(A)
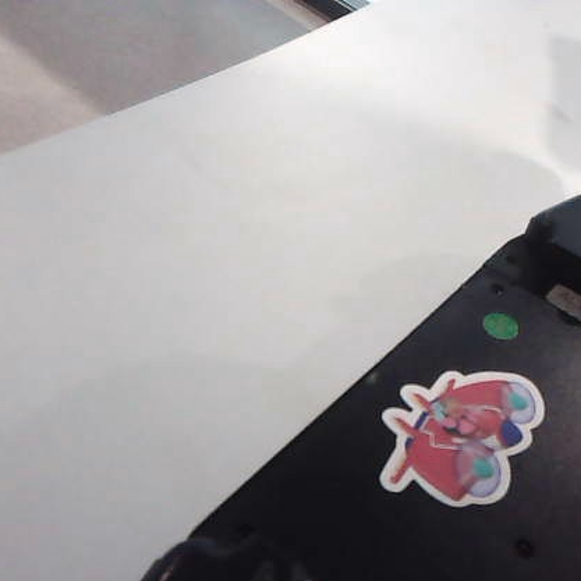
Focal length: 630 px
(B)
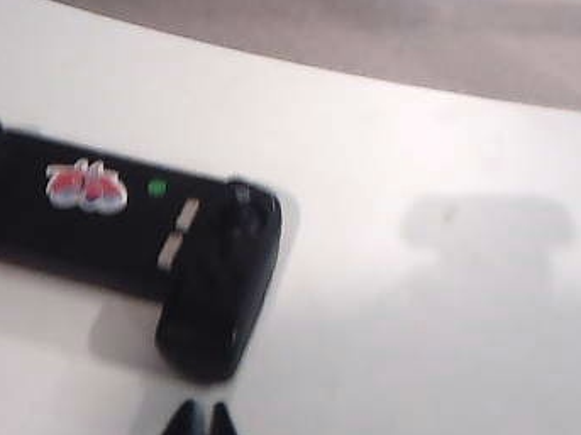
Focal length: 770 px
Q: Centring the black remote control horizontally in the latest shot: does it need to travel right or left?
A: right
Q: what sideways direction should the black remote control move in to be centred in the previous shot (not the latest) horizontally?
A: left
